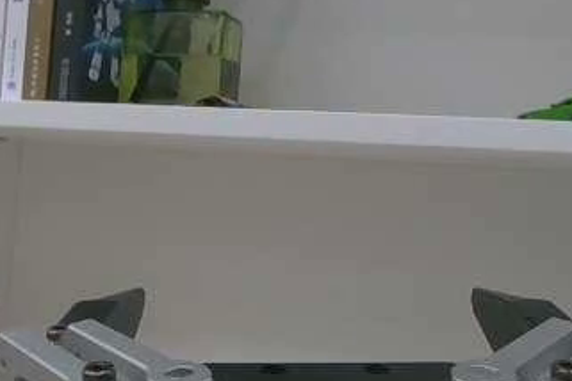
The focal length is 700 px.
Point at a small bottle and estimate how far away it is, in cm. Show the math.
Pixel: (182, 47)
Opposite edges: (123, 36), (242, 43)
Apparent span = sqrt((242 - 123)^2 + (43 - 36)^2) = 119 px
Physical span ≈ 9.6 cm
Distance = focal length * physical span / apparent span = 700 * 9.6 / 119 = 56.5 cm
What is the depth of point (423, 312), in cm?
61.9
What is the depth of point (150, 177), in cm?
68.1
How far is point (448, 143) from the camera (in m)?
0.397
